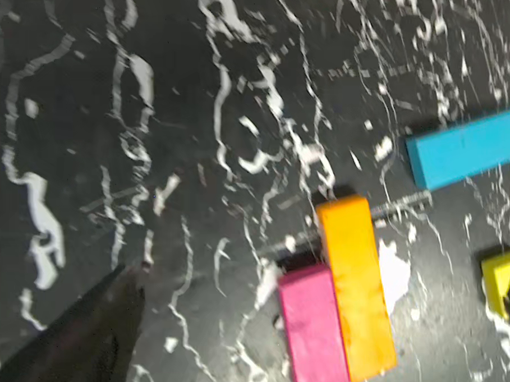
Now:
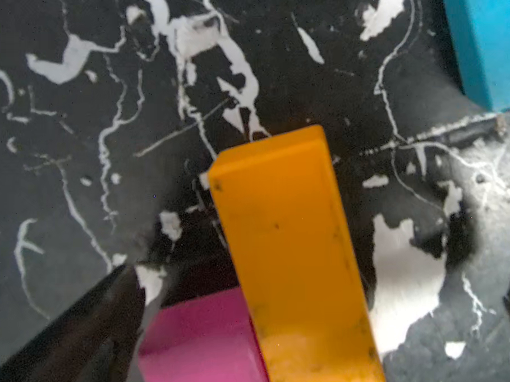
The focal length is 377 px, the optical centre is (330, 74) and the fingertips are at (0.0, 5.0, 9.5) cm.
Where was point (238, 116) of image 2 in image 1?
[325, 191]
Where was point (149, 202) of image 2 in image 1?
[282, 231]
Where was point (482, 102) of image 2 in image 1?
[423, 186]
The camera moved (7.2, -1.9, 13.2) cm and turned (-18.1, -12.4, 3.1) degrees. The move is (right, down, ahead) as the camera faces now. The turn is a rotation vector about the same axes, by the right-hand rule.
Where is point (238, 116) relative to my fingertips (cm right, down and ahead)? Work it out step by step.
Same point in image 1: (325, 191)
Lens distortion: small
With the camera's turn undone = (325, 191) rotated by (18.1, 12.4, -3.1) degrees = (410, 67)
Parallax in x = 410 - 238 = 172 px
Pixels from centre = 410 - 330 = 80 px
Depth = (focal length * move right - pixels from centre * move ahead) / parallax = (377 * 7.2 - 80 * 13.2) / 172 = (2714.4 - 1056) / 172 = 1658.4 / 172 = 9.6 cm
Right of the camera = (x - centre x) * depth / focal length = (238 - 330) * 9.6 / 377 = -2.3 cm
Down from the camera = (y - centre y) * depth / focal length = (116 - 74) * 9.6 / 377 = 1.1 cm
Offset = (right, down, depth) - fingertips = (-2.3, 1.1, 9.6) - (0.0, 5.0, 9.5) = (-2.3, -3.9, 0.1) cm
Between the fingers? no
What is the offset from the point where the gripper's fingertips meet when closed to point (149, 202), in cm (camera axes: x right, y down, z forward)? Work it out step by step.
Same point in image 1: (282, 231)
Lens distortion: small
With the camera's turn undone = (282, 231) rotated by (18.1, 12.4, -3.1) degrees = (370, 103)
Parallax in x = 370 - 149 = 221 px
Pixels from centre = 370 - 330 = 40 px
Depth = (focal length * move right - pixels from centre * move ahead) / parallax = (377 * 7.2 - 40 * 13.2) / 221 = (2714.4 - 528) / 221 = 2186.4 / 221 = 9.9 cm
Right of the camera ~ -4.7 cm
Down from the camera ~ 3.1 cm
Offset = (right, down, depth) - fingertips = (-4.7, 3.1, 9.9) - (0.0, 5.0, 9.5) = (-4.7, -1.9, 0.4) cm
Between the fingers? maybe
